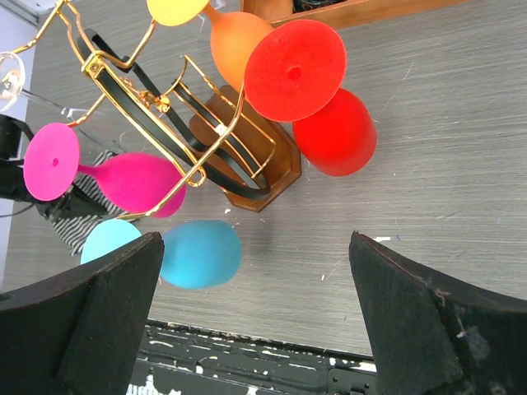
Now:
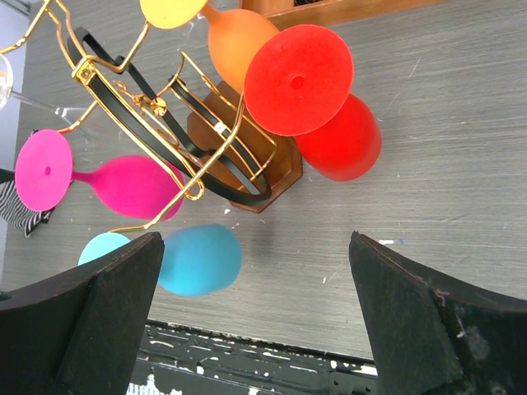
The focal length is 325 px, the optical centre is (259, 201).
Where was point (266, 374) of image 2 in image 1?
[265, 372]
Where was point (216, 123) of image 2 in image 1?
[217, 124]
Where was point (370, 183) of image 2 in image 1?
[367, 182]
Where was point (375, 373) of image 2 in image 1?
[374, 370]
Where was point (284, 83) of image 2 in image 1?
[282, 74]
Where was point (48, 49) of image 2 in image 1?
[55, 57]
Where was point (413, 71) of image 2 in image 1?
[407, 73]
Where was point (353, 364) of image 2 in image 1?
[352, 361]
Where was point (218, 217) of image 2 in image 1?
[219, 217]
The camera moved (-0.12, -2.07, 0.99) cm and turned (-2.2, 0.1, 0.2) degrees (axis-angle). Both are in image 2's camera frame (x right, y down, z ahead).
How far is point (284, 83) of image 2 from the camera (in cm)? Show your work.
Match in image 1: (282, 74)
Lens distortion: small
Without the rotation = (282, 74) rotated by (2.2, -0.1, -0.2) degrees = (281, 59)
Disparity in y = 59 - 83 = -24 px
Pixels from centre = 59 - 201 = -142 px
Depth = (focal length * move down - pixels from centre * move ahead) / disparity = (325 * (-2.07) - (-142) * 0.99) / (-24) = (-672.75 - (-140.58)) / (-24) = -532.17 / (-24) = 22.2 cm
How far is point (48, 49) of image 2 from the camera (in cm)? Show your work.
Match in image 1: (55, 57)
Lens distortion: small
Without the rotation = (55, 57) rotated by (2.2, -0.1, -0.2) degrees = (50, 42)
Disparity in y = 42 - 49 = -7 px, too small to triangulate
Depth ~ 75.4 cm
